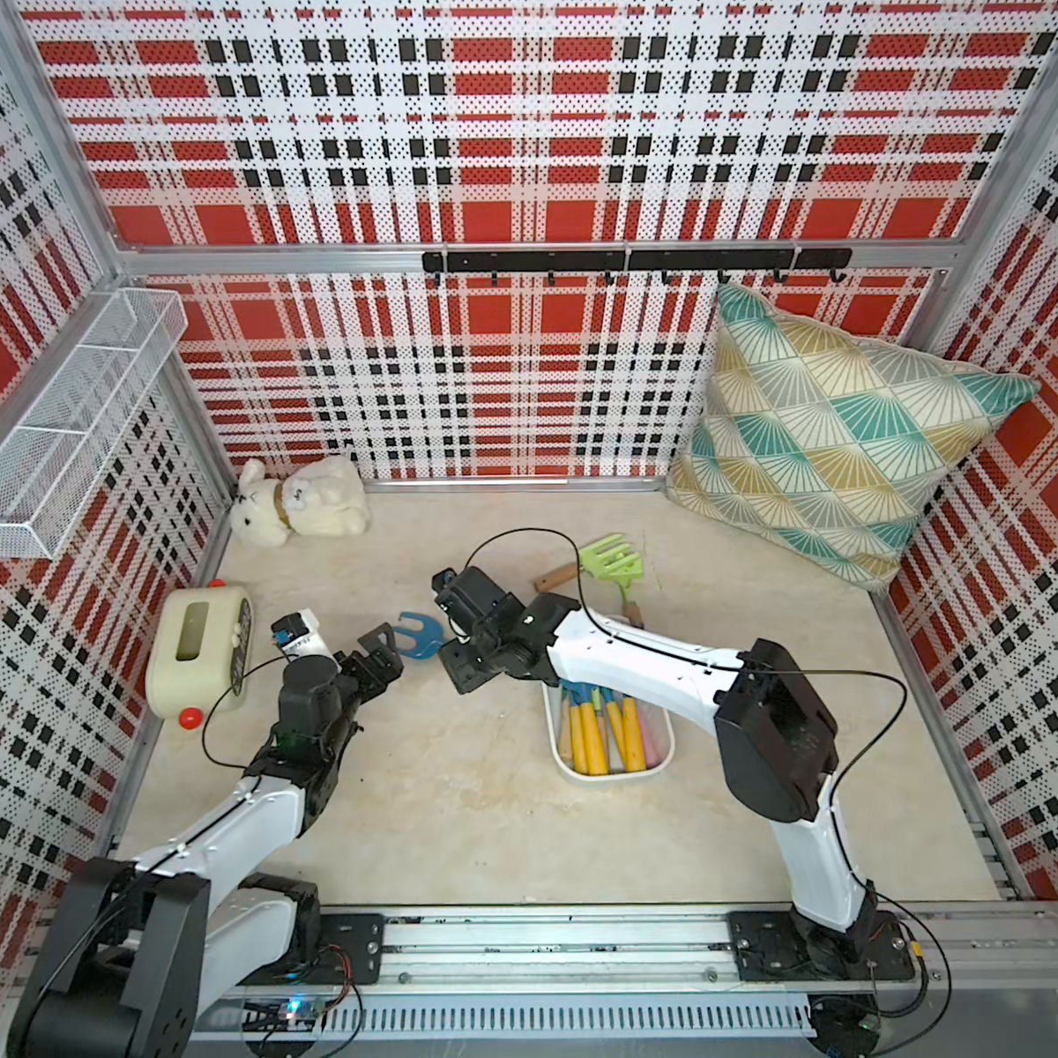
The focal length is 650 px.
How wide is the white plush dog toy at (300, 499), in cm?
12.6
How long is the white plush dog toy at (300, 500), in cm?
23.3
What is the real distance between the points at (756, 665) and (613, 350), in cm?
69.2
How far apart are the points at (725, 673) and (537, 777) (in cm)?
43.6
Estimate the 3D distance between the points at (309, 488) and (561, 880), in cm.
70.5
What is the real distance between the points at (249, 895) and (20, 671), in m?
0.385
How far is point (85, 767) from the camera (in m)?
0.859
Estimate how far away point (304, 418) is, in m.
1.177
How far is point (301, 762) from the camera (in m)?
0.674
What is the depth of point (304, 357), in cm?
107.1
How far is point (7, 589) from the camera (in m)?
0.734
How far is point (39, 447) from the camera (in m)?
0.734
